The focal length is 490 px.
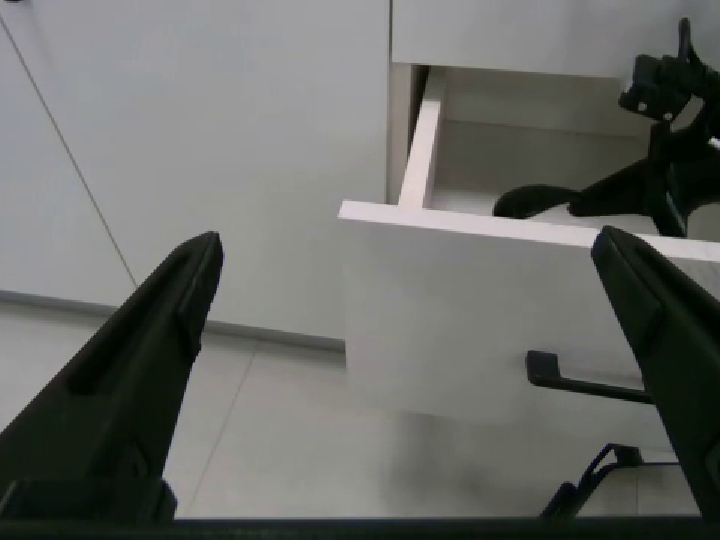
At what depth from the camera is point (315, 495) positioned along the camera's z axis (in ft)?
2.27

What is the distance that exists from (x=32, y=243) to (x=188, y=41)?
456 mm

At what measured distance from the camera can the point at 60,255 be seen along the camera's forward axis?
751 millimetres

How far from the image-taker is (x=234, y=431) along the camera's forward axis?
761mm

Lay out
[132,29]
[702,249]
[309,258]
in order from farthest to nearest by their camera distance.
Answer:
[309,258] > [132,29] > [702,249]

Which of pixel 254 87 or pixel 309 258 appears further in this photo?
pixel 309 258

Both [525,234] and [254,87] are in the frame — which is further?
[254,87]

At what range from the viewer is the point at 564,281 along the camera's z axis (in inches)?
11.68

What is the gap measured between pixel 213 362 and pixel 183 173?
37.5 cm

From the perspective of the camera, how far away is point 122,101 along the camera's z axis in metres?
0.54

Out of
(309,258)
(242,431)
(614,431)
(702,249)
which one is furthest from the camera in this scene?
(242,431)

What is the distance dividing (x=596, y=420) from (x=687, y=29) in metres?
0.31

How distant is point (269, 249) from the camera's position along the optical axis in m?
0.65

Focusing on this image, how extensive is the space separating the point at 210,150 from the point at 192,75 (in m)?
0.09

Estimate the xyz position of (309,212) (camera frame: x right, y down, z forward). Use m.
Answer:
(-0.060, -0.069, 0.594)

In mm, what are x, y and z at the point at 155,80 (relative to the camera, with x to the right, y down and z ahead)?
(-211, -196, 515)

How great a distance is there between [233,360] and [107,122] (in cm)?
43.3

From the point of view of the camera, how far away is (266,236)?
636mm

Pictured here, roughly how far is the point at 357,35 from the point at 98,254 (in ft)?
1.68

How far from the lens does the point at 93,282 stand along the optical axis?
78.3cm

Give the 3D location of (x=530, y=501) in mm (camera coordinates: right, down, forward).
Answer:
(242, 329, 679)

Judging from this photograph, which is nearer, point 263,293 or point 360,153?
point 360,153

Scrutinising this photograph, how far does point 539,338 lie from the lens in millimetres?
333
